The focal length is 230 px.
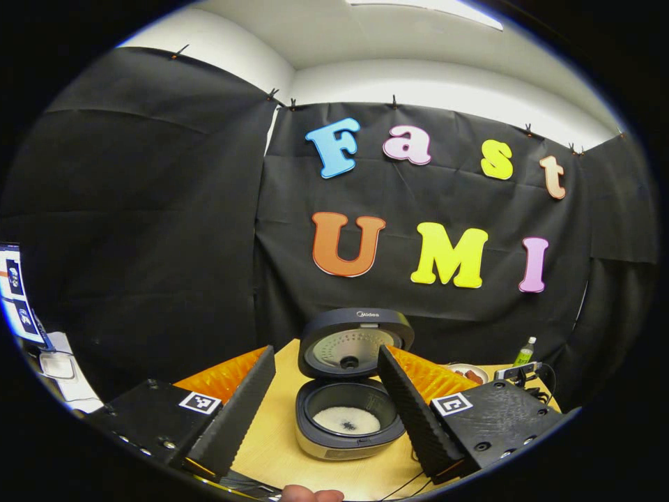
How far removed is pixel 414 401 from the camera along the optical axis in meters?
0.075

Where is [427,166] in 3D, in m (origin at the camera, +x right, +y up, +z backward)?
(0.408, 0.421, -0.856)

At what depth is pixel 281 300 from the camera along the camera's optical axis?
99.9cm

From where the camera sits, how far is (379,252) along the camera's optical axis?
907 mm

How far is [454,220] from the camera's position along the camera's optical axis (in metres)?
0.840

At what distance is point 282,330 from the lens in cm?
98.5

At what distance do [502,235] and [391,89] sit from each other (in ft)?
3.460

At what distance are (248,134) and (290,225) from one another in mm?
531

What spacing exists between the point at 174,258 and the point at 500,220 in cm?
132.6

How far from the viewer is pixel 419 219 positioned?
874 millimetres

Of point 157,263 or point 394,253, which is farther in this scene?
point 394,253

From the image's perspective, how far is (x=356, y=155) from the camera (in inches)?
36.09

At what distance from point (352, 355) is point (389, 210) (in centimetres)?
68.4

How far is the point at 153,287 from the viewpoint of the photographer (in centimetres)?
57.1

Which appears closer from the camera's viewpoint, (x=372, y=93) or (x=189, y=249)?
(x=189, y=249)

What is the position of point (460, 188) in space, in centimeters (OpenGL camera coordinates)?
(54.9, 30.9, -82.2)

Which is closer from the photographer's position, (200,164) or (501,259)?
(200,164)

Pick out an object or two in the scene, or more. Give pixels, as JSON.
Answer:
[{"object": "rice cooker", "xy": [348, 425]}]
